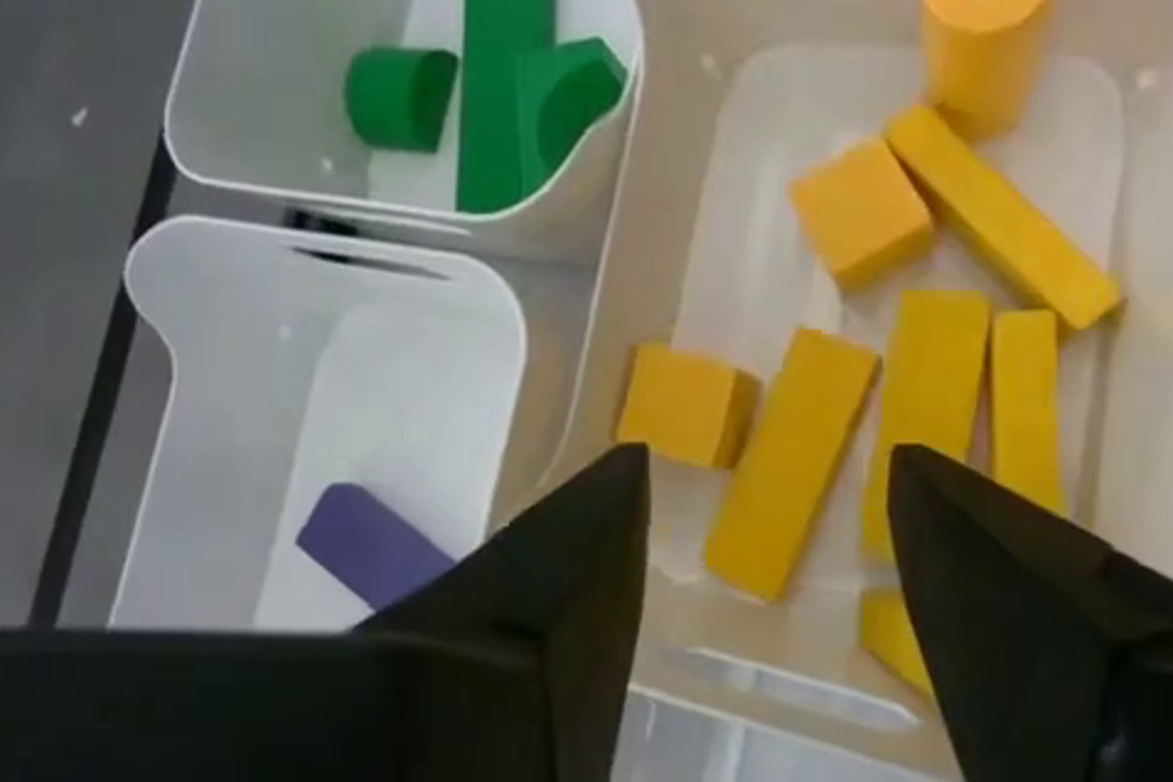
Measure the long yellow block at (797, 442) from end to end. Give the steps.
Real size ≈ 7.5 cm
Opposite edges: (737, 585), (840, 341)
Size in pixels = √((840 - 737)² + (585 - 341)²) = 265 px
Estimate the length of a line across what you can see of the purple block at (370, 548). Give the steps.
Real size ≈ 2.7 cm
Opposite edges: (342, 583), (397, 517)
Size in pixels = √((397 - 342)² + (583 - 517)²) = 86 px
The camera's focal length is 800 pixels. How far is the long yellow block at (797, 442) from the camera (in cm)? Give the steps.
Depth = focal length × real size / size in pixels = 800 × 7.5 / 265 = 22.6 cm
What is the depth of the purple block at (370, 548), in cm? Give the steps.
Depth = focal length × real size / size in pixels = 800 × 2.7 / 86 = 25.1 cm
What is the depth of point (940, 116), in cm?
21.6
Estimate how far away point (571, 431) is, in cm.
20.7
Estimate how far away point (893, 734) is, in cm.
15.9
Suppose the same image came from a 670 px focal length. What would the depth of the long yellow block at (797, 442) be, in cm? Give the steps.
Depth = focal length × real size / size in pixels = 670 × 7.5 / 265 = 19.0 cm
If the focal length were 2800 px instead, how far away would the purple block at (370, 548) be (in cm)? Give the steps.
Depth = focal length × real size / size in pixels = 2800 × 2.7 / 86 = 87.9 cm
